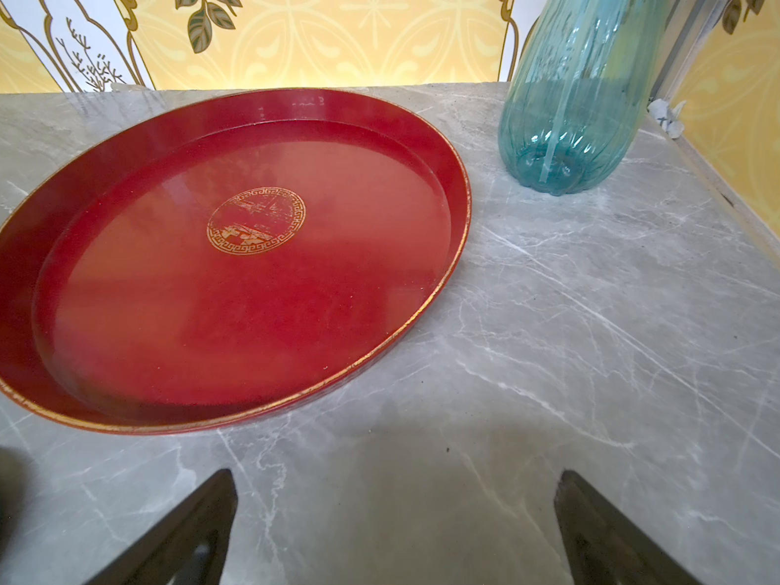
am I lined up on the gold seal to within 50 mm
Answer:
No.
Please say if the red plate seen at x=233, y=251 is on the left or right of the tool.
Answer:
Left.
Estimate the camera's range to the gold seal.
Answer:
Approx. 251 mm.
